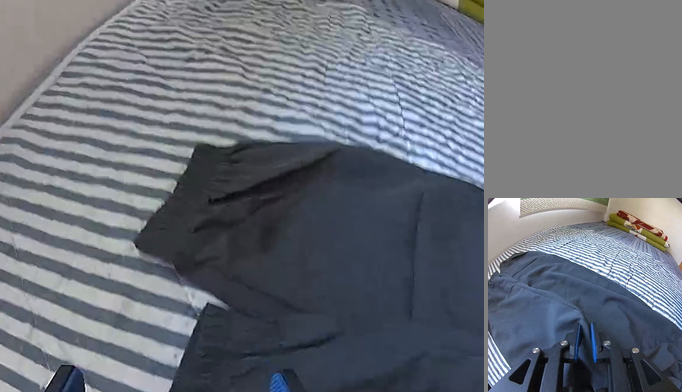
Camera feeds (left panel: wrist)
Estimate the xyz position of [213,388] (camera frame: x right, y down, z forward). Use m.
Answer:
(-0.014, 0.107, 0.186)

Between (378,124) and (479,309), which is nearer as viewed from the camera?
(479,309)

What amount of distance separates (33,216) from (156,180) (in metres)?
0.10

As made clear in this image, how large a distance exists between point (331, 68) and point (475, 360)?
0.35 meters

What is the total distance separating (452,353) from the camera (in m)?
0.21

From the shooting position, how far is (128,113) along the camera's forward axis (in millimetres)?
335

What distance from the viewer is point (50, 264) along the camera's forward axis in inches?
8.83

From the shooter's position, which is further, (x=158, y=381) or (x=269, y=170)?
(x=269, y=170)

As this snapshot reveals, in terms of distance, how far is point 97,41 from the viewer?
1.422 feet

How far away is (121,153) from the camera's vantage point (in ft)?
0.98

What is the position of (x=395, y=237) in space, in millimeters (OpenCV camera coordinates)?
(119, 26, 265)

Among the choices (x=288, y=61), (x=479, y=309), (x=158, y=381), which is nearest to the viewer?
(x=158, y=381)

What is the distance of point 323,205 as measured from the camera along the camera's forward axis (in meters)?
0.28

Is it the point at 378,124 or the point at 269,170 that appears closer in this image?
the point at 269,170

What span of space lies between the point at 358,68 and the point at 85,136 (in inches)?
13.47

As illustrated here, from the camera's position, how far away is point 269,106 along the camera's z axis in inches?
14.20

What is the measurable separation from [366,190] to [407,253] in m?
0.06

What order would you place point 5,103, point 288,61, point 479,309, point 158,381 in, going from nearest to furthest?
point 158,381
point 479,309
point 5,103
point 288,61

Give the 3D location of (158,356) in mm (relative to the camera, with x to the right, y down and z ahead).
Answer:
(-47, 92, 194)

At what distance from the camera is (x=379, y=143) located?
1.141 feet

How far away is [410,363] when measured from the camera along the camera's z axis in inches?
8.07

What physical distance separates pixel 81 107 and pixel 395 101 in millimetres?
347

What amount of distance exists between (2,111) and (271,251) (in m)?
0.31
